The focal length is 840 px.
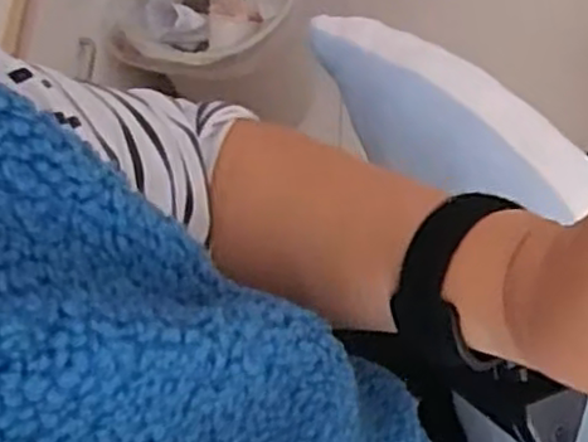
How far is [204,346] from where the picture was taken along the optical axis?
25.8 centimetres

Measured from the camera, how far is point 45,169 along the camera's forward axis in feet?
0.77

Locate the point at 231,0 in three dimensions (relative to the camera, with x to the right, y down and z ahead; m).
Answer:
(-0.089, -0.323, 1.243)

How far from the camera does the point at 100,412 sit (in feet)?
0.79

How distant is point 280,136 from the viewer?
40.1 cm

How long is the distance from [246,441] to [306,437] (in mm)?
21

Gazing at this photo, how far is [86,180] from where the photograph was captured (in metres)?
0.24

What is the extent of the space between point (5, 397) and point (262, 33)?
0.96m

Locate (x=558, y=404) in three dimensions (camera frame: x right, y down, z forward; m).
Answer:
(0.104, 0.073, 0.321)

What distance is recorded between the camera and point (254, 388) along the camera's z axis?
28.2 cm

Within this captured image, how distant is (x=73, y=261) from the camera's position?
24.8cm

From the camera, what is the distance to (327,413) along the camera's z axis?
0.975ft

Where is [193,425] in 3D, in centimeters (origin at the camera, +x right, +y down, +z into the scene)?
(-3.0, 6.2, 26.6)

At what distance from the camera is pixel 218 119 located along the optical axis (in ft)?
1.33
